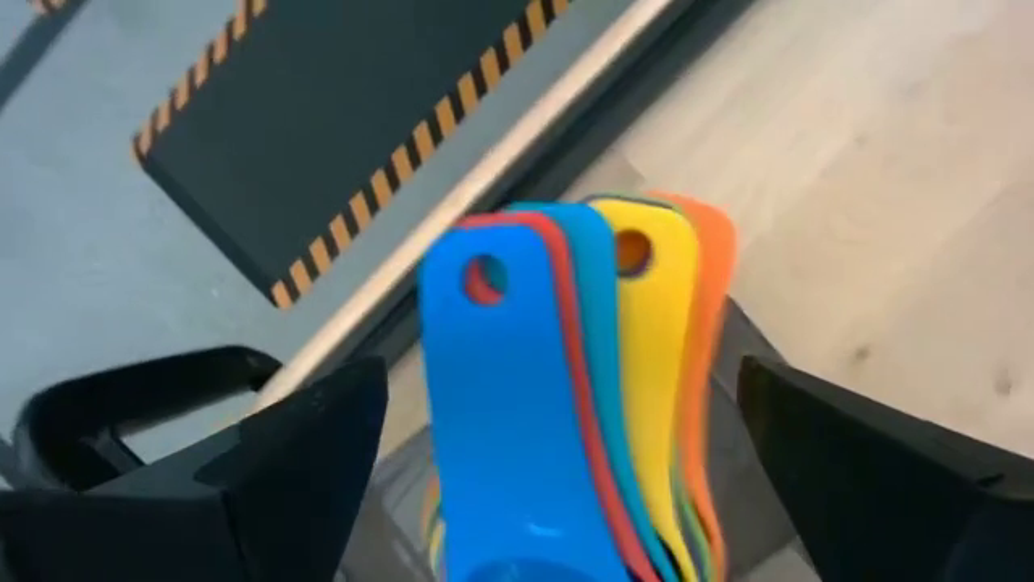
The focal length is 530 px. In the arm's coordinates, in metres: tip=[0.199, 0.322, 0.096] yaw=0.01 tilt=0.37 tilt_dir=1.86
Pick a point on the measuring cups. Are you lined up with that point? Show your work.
Measuring cups: pixel (566, 388)
Spot straight below the gripper: (569, 387)
Offset right in the image ≈ -0.001 m
Offset up in the image ≈ 0.000 m
Image right, in the arm's axes = (cos(yaw), sin(yaw)) = (cos(0.01), sin(0.01)) = (1.000, 0.010)
Image up, in the arm's axes = (-sin(yaw), cos(yaw)) = (-0.010, 1.000)
Move = offset right × image right + offset up × image up = -0.001 × (1.000, 0.010) + 0.000 × (-0.010, 1.000) = (-0.001, 0.000) m
New position = tip + move = (0.199, 0.322) + (-0.001, 0.000) = (0.198, 0.322) m
Distance to move = √((-0.001)² + 0.000²) = 0.001 m
Lined up (within 0.02 m)? 0.001 < 0.02, so yes
